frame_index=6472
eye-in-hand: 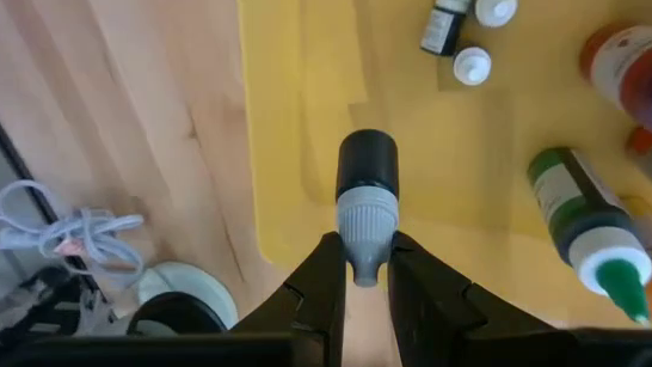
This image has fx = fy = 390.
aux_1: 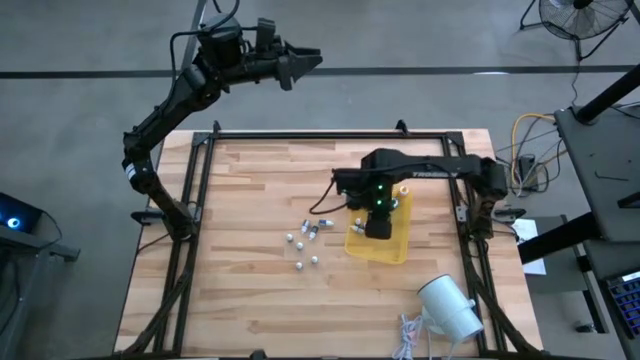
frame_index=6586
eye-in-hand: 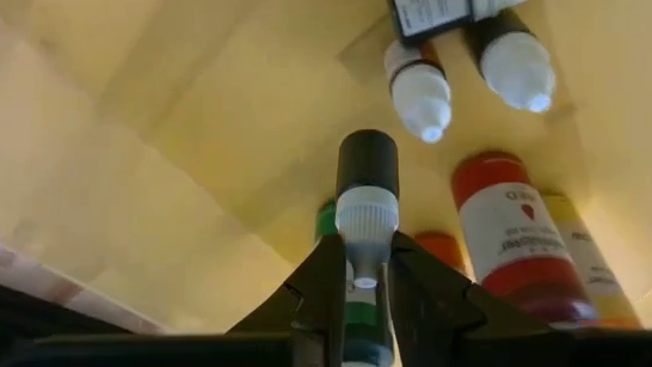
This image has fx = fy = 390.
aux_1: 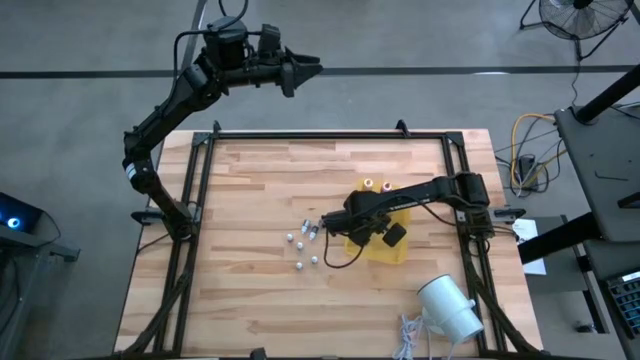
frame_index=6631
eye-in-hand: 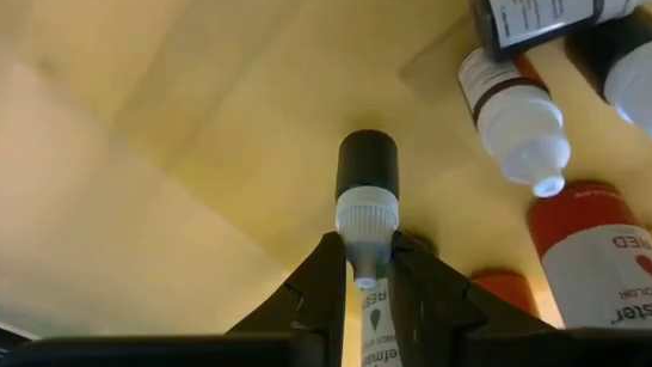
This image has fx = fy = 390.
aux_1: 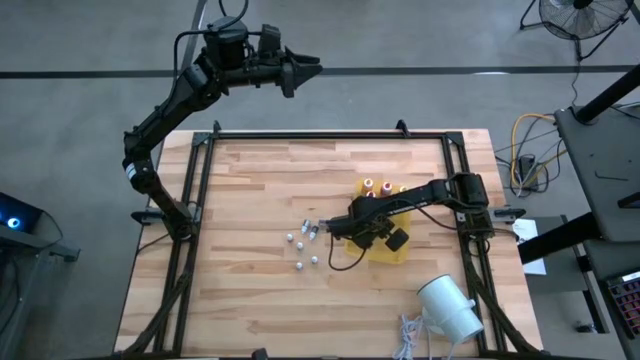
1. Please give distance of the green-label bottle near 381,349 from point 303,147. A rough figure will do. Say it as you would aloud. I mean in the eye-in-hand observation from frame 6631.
seventy-four millimetres
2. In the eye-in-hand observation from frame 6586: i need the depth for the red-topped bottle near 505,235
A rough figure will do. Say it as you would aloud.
one hundred forty millimetres
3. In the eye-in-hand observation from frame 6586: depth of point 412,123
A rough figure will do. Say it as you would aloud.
one hundred thirteen millimetres
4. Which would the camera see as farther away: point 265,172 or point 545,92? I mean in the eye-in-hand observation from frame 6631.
point 265,172
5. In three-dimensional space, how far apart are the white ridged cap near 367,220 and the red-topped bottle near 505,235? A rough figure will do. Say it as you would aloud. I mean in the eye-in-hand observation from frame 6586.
sixty-eight millimetres
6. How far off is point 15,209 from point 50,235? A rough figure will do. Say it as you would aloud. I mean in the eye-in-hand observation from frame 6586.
twenty-three millimetres
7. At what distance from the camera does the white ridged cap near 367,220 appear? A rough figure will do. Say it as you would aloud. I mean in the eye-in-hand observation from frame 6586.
one hundred one millimetres
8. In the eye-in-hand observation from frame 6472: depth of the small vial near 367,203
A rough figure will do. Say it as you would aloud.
one hundred three millimetres
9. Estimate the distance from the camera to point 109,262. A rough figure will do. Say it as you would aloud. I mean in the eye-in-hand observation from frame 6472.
three hundred forty-six millimetres
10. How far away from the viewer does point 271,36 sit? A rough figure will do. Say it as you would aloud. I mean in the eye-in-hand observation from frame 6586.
one hundred forty-one millimetres
